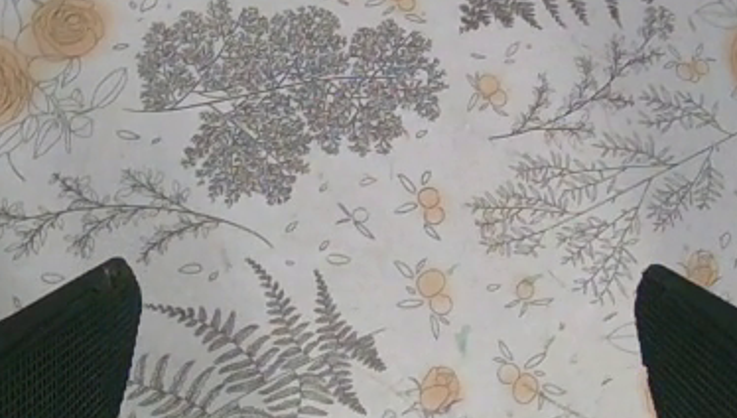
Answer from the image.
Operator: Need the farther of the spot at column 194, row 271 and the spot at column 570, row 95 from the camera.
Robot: spot at column 570, row 95
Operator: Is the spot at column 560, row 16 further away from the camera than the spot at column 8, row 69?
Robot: Yes.
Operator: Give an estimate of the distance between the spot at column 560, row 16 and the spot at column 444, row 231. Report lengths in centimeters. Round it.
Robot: 12
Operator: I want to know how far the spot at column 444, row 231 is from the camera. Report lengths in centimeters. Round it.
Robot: 37
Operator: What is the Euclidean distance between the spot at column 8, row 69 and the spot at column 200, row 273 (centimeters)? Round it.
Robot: 11
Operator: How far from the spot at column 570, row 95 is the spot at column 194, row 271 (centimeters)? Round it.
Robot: 19
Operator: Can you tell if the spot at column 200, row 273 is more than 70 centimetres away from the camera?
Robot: No.
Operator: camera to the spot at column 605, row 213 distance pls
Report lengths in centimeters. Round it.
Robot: 39
